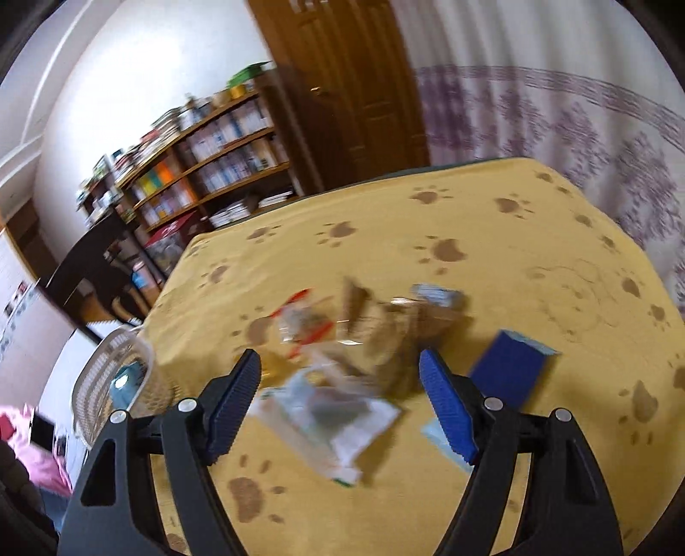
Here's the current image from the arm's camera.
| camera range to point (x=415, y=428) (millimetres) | 181 |
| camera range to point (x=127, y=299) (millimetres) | 662 |
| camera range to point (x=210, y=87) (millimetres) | 1294 |
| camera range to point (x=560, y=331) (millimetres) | 183 |
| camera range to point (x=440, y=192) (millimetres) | 401 |
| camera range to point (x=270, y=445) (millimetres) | 203 |
